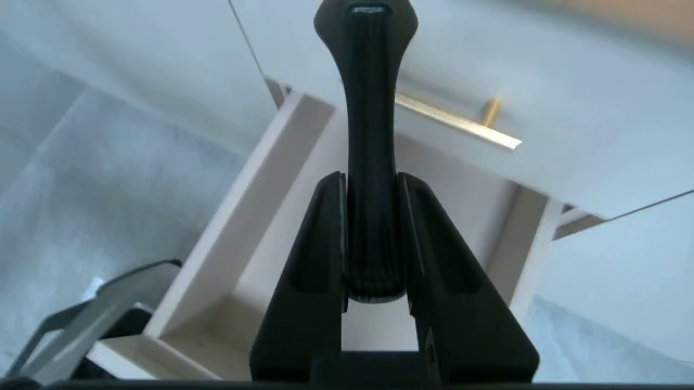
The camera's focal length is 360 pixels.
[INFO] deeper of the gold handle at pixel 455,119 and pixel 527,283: Pixel 527,283.
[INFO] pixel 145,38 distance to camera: 18.1 inches.
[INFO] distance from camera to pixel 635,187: 11.2 inches.
